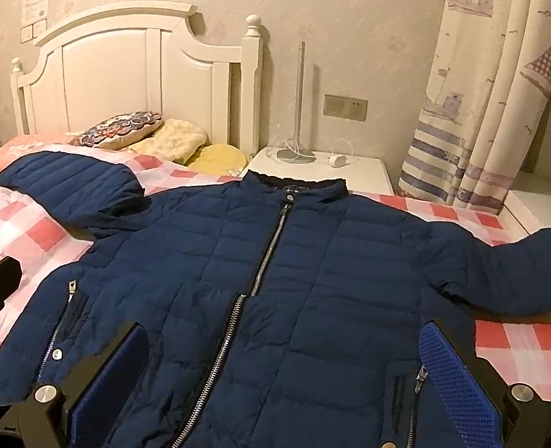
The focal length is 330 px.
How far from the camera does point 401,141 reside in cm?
127.6

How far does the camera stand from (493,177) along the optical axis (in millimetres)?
604

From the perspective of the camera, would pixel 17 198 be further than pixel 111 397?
Yes

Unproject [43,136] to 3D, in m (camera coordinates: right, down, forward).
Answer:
(-1.226, -0.471, 1.373)

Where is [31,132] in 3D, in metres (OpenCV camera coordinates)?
(-1.465, -0.563, 1.517)

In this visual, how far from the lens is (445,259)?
0.430 meters

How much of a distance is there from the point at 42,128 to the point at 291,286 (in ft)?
6.170

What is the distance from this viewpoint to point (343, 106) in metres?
1.254

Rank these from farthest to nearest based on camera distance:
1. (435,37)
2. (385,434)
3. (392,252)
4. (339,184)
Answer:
1. (435,37)
2. (339,184)
3. (392,252)
4. (385,434)

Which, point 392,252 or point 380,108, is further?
point 380,108

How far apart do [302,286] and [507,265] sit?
33.4cm

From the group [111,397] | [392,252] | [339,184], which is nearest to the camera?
[111,397]

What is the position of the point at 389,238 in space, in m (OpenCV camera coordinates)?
(0.184, 0.022, 0.507)

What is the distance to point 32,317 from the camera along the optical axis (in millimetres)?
304

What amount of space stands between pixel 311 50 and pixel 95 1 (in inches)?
43.21

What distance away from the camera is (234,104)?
1.307m

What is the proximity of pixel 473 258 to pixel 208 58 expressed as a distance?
47.28 inches

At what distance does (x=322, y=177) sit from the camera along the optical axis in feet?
3.642

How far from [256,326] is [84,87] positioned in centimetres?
159.9

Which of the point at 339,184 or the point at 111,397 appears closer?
the point at 111,397

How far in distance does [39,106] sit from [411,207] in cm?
193.3

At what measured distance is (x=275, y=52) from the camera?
1189 mm

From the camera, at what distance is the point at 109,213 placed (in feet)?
1.605
